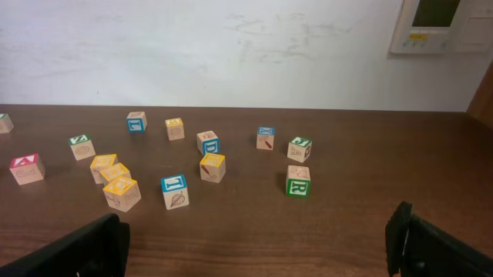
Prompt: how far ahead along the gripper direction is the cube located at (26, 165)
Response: 23.4 cm.

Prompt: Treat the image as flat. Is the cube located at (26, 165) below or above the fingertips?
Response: Above.

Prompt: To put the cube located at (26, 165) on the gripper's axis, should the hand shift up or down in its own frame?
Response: Down.

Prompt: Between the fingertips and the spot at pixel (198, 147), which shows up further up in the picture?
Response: The spot at pixel (198, 147).

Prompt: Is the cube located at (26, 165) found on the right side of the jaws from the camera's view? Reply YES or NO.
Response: NO.

